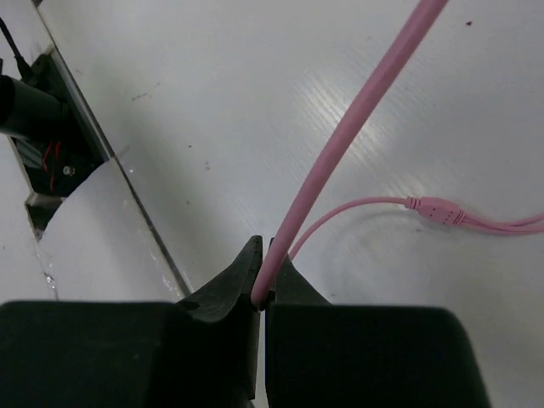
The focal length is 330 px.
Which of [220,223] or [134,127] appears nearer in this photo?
[220,223]

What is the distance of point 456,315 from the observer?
0.727 ft

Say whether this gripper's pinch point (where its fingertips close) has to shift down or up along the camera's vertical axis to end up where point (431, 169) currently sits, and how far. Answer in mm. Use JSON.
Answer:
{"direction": "up", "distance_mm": 42}

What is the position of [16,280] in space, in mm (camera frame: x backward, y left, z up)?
(-407, 324, -98)

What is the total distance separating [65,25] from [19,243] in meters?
0.290

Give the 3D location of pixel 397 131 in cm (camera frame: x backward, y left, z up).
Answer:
(-25.2, -8.9, 5.3)

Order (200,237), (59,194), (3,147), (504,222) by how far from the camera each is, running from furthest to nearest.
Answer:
1. (3,147)
2. (59,194)
3. (200,237)
4. (504,222)

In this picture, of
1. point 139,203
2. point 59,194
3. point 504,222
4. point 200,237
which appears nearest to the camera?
point 504,222

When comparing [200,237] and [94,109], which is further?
[94,109]

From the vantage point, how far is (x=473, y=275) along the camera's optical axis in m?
0.221

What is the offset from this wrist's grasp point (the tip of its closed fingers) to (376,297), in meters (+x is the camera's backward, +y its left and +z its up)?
(-0.094, -0.077, -0.051)

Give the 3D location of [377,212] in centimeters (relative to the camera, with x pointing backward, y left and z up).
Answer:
(-25.1, -7.4, -0.8)

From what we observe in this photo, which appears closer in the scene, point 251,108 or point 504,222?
point 504,222

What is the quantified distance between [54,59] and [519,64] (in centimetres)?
51.0

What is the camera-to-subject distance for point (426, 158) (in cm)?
24.2

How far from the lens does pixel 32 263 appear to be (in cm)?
39.9

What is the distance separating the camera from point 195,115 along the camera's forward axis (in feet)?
1.086

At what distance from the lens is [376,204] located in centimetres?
25.2

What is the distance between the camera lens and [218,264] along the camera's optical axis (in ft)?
0.981

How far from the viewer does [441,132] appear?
240 millimetres

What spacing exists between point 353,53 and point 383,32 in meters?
0.028

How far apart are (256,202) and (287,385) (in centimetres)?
26.4

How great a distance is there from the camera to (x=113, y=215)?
35.2 centimetres

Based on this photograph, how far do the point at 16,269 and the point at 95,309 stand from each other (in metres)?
0.492

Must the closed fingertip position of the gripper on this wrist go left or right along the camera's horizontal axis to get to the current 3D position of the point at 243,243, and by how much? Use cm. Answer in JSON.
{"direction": "left", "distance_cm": 2.6}

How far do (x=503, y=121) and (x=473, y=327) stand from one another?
5.51 inches

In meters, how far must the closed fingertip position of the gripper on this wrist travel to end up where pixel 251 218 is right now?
0.144
